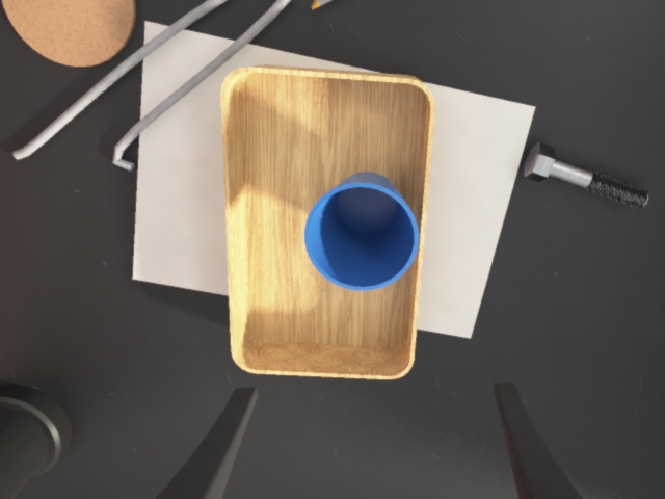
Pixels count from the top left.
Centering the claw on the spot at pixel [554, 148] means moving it 126 mm right and 18 mm up.
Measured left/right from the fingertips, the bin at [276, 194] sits 91 mm left.
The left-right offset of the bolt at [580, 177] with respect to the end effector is 147 mm right.
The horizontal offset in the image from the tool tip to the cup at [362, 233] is 24 mm left.
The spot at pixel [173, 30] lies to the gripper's left.
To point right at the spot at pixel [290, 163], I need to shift 79 mm left and 5 mm up.
